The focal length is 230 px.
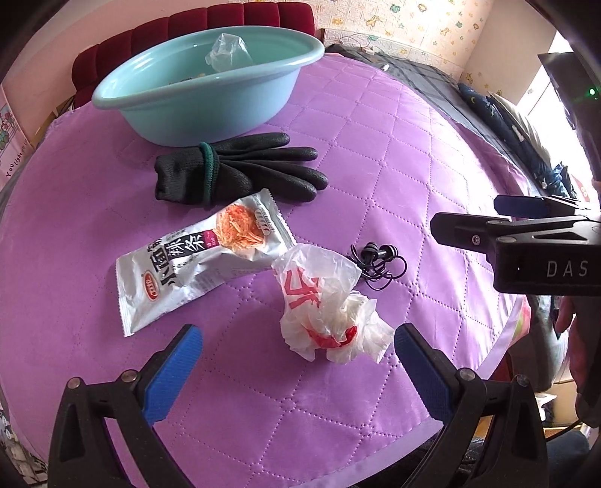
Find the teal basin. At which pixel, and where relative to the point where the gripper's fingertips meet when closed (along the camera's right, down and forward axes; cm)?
(210, 101), offset (-7.0, -16.5, 1.6)

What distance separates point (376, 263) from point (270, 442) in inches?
6.08

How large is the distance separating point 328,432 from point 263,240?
5.65 inches

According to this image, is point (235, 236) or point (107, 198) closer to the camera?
point (235, 236)

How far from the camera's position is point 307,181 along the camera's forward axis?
182 mm

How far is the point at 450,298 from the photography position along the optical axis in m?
0.172

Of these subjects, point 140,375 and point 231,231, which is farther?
point 231,231

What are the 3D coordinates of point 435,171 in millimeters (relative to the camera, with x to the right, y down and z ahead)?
(168, -107, 227)

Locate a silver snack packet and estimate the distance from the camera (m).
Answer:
[203,258], 0.137 m

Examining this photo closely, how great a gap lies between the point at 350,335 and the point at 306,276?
43 mm

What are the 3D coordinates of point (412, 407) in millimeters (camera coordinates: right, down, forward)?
(91, 117, 138)

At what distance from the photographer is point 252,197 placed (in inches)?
6.82

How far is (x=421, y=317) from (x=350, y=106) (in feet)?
0.928

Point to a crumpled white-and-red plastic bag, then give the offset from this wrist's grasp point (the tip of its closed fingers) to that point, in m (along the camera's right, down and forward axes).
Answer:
[331,311], offset (0.018, -0.008, -0.013)

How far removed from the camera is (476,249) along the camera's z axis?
9.0 cm

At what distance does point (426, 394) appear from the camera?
0.070 meters

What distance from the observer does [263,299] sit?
16.3 centimetres

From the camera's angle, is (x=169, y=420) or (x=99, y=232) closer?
(x=169, y=420)

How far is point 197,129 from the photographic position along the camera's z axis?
0.179 meters

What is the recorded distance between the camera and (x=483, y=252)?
0.086 meters
